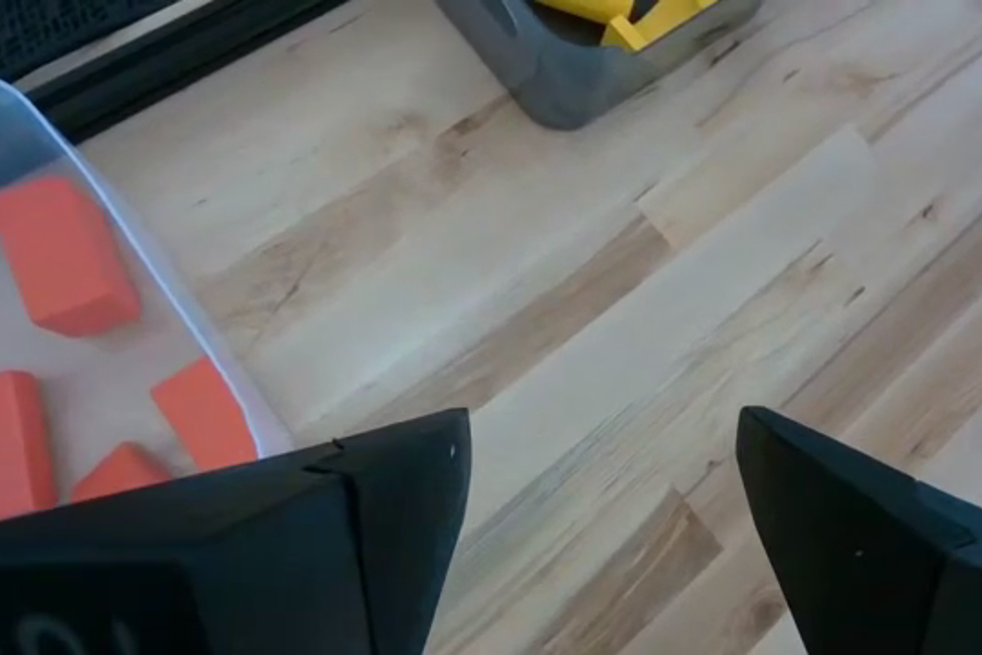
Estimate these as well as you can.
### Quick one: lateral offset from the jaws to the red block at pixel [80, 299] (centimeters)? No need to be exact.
left: 21 cm

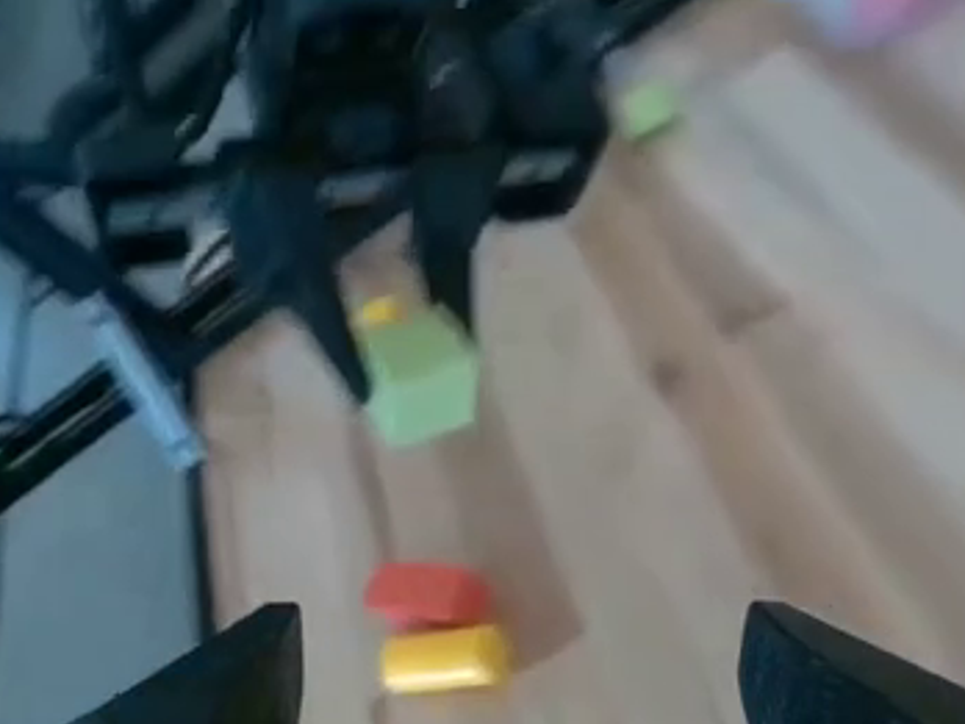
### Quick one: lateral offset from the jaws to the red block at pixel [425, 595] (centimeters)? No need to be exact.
left: 2 cm

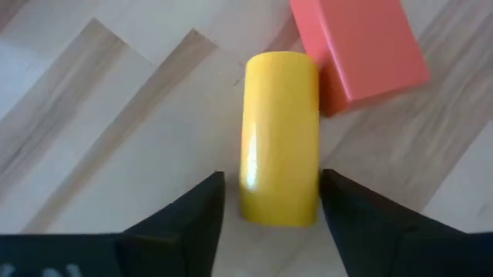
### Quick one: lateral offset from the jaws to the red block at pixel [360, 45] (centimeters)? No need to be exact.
right: 3 cm

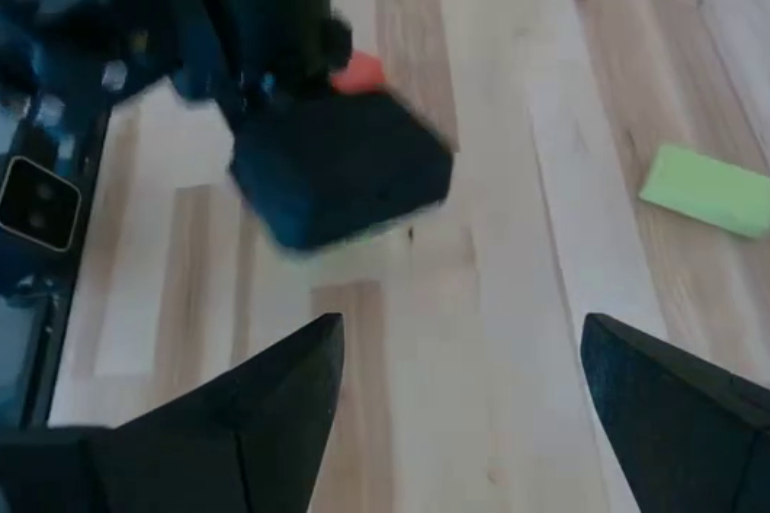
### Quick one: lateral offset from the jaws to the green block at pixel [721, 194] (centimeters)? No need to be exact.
right: 14 cm

